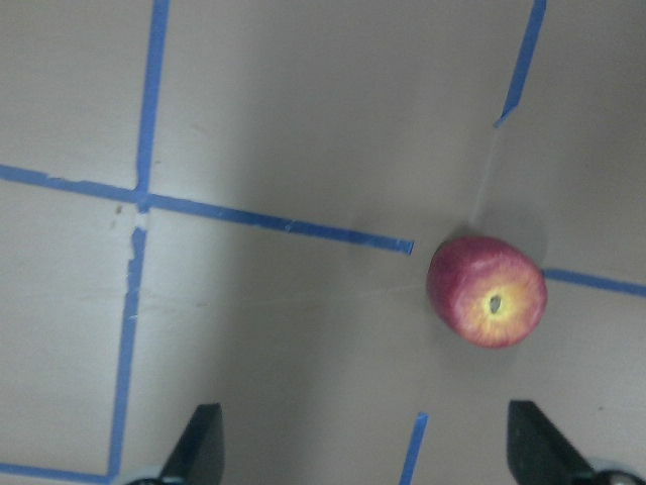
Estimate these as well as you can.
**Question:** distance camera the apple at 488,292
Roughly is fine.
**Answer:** I'd estimate 12 inches.

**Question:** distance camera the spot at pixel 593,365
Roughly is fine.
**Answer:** I'd estimate 15 inches.

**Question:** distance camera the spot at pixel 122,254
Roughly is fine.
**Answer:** I'd estimate 13 inches.

